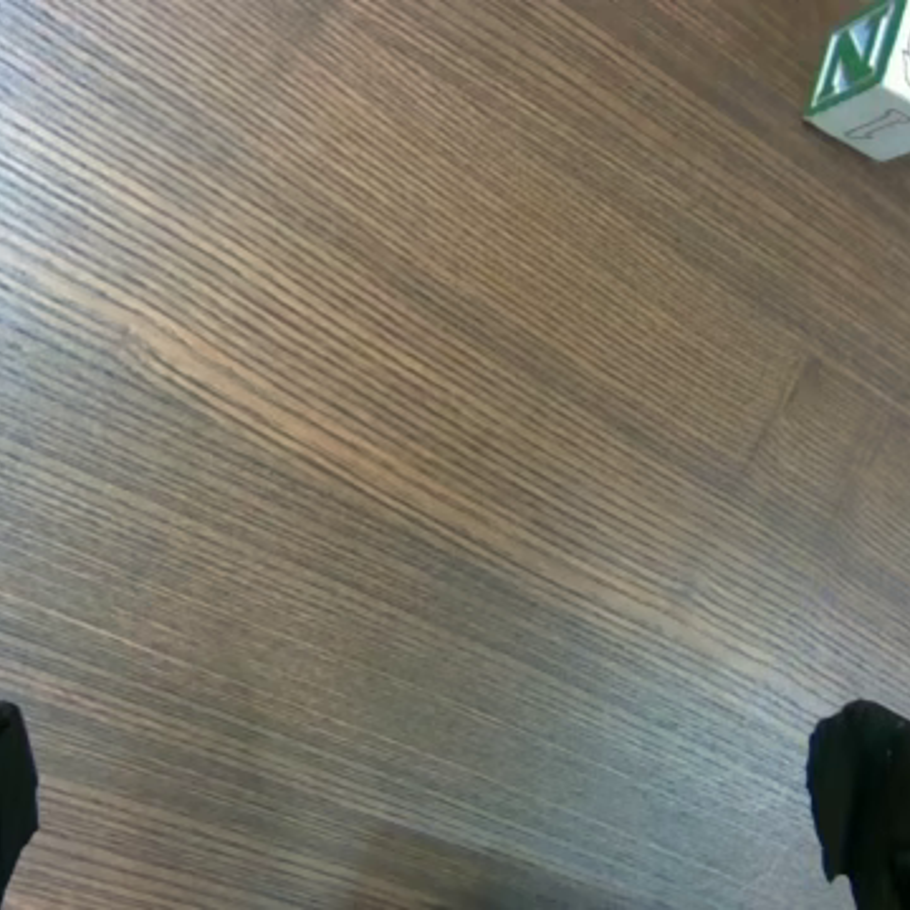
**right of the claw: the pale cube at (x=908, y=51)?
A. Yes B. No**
A

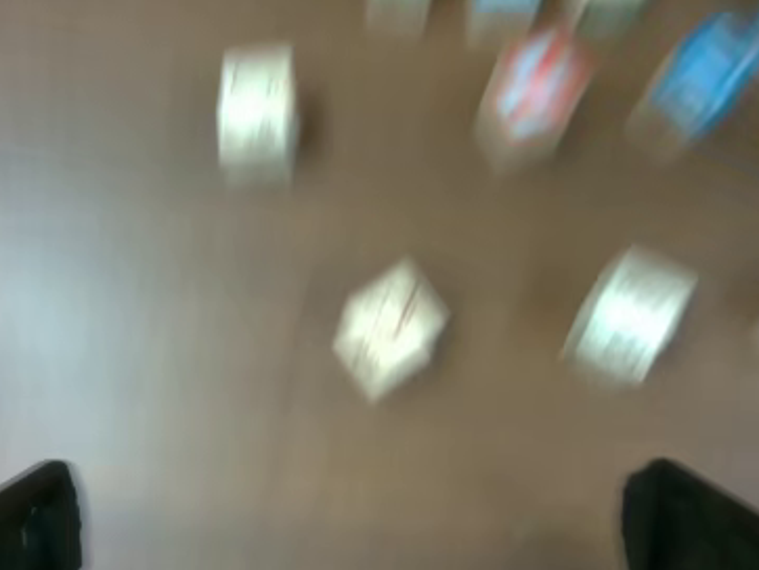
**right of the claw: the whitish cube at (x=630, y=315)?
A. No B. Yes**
B

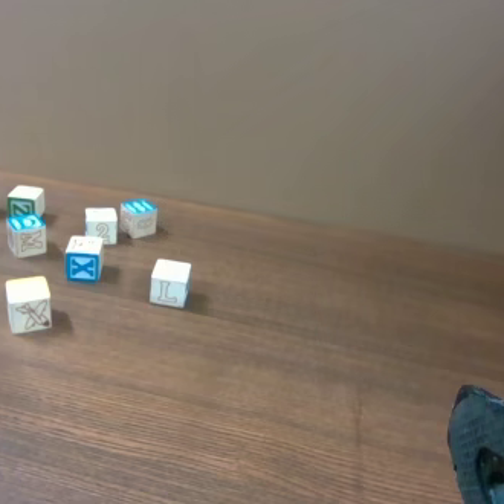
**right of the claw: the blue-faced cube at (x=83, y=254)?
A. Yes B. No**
B

